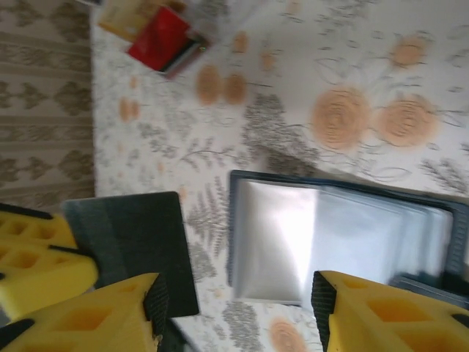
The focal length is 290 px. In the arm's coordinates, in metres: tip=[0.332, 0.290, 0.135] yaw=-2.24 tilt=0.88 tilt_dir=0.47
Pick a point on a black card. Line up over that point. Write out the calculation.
Black card: at (135, 250)
Where the gripper would land: (379, 219)
Error right in the image ≈ -0.070 m
Error up in the image ≈ -0.005 m
Image right, in the arm's axes = (cos(yaw), sin(yaw)) = (cos(-2.24), sin(-2.24)) = (-0.620, -0.784)
Image up, in the arm's axes = (-sin(yaw), cos(yaw)) = (0.784, -0.620)
Move = error right × image right + error up × image up = -0.070 × (-0.620, -0.784) + (-0.005) × (0.784, -0.620) = (0.039, 0.058) m
Target = tip + move = (0.332, 0.290) + (0.039, 0.058) = (0.371, 0.348) m
Length of the move = √(0.039² + 0.058²) = 0.070 m
Lined up before moving (within 0.02 m)? 0.070 ≥ 0.02, so no
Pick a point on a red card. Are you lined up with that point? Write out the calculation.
Red card: at (163, 40)
Where the gripper would land: (379, 219)
Error right in the image ≈ -0.198 m
Error up in the image ≈ 0.149 m
Image right, in the arm's axes = (cos(yaw), sin(yaw)) = (cos(-2.24), sin(-2.24)) = (-0.620, -0.784)
Image up, in the arm's axes = (-sin(yaw), cos(yaw)) = (0.784, -0.620)
Move = error right × image right + error up × image up = -0.198 × (-0.620, -0.784) + 0.149 × (0.784, -0.620) = (0.240, 0.063) m
Target = tip + move = (0.332, 0.290) + (0.240, 0.063) = (0.572, 0.353) m
Length of the move = √(0.240² + 0.063²) = 0.248 m
Lined up (within 0.02 m)? 0.248 ≥ 0.02, so no
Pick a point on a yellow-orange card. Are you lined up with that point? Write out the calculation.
Yellow-orange card: at (120, 18)
Where the gripper would land: (379, 219)
Error right in the image ≈ -0.225 m
Error up in the image ≈ 0.171 m
Image right, in the arm's axes = (cos(yaw), sin(yaw)) = (cos(-2.24), sin(-2.24)) = (-0.620, -0.784)
Image up, in the arm's axes = (-sin(yaw), cos(yaw)) = (0.784, -0.620)
Move = error right × image right + error up × image up = -0.225 × (-0.620, -0.784) + 0.171 × (0.784, -0.620) = (0.274, 0.070) m
Target = tip + move = (0.332, 0.290) + (0.274, 0.070) = (0.606, 0.360) m
Length of the move = √(0.274² + 0.070²) = 0.283 m
Lined up (within 0.02 m)? 0.283 ≥ 0.02, so no
